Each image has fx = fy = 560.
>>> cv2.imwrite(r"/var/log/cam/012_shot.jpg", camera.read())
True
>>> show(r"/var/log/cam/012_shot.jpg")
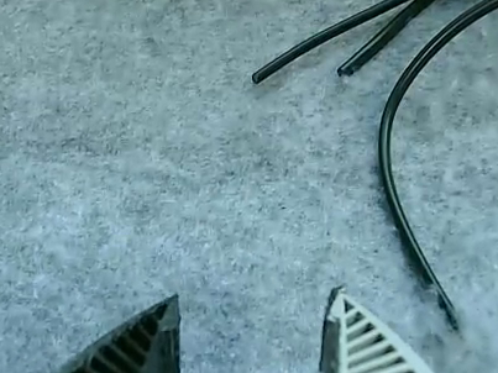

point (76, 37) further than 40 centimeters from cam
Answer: Nope.
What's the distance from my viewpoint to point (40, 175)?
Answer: Roughly 20.1 centimeters from the viewpoint.
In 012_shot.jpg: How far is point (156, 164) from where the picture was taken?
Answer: Maybe 19.9 centimeters.
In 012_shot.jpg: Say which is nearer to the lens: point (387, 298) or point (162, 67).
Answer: I'd say point (387, 298).
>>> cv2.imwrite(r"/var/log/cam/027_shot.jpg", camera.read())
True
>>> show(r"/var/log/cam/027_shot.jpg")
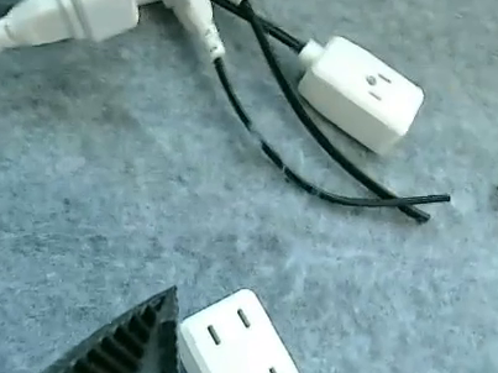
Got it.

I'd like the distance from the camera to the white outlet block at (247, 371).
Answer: Somewhere near 17.9 centimeters.
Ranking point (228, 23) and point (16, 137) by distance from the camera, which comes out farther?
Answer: Point (228, 23) is the farther one.
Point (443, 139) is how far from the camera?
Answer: Roughly 28.2 centimeters from the viewpoint.
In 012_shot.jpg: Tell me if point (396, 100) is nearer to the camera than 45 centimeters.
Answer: Yep.
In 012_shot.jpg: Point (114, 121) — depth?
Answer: It's roughly 21.1 centimeters from the lens.
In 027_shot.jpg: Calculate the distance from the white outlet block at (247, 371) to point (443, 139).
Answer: I get 16.3 centimeters.
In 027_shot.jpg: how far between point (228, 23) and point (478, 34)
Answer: ~14.6 centimeters
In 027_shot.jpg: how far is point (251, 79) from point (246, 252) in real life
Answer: Around 8.7 centimeters, point to point.
